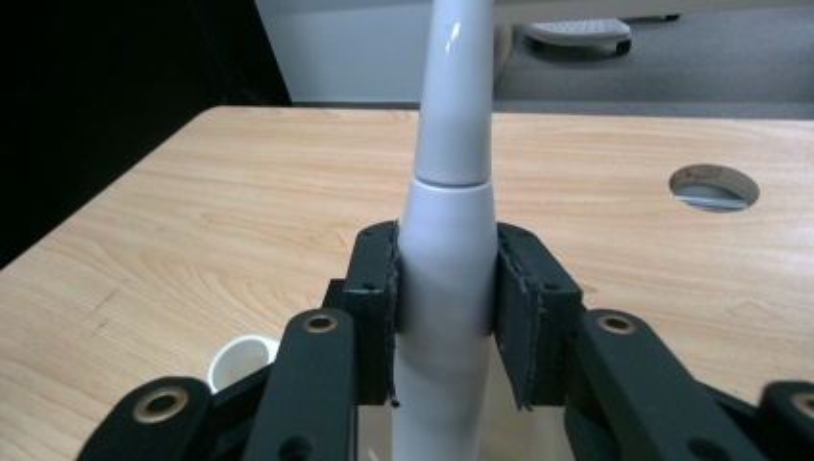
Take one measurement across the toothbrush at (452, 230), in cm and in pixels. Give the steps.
True span: about 2.1 cm
Opposite edges: (400, 229), (496, 232)
Span in the image = sqrt((496 - 400)^2 + (232 - 229)^2) = 96 px
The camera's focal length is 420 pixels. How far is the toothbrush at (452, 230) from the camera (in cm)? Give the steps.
Distance = focal length * true span / span in the image = 420 * 2.1 / 96 = 9.2 cm
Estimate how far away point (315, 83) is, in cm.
154.8
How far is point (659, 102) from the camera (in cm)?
128.7
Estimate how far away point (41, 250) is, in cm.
38.8
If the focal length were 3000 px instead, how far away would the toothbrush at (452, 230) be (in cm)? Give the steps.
Distance = focal length * true span / span in the image = 3000 * 2.1 / 96 = 65.6 cm
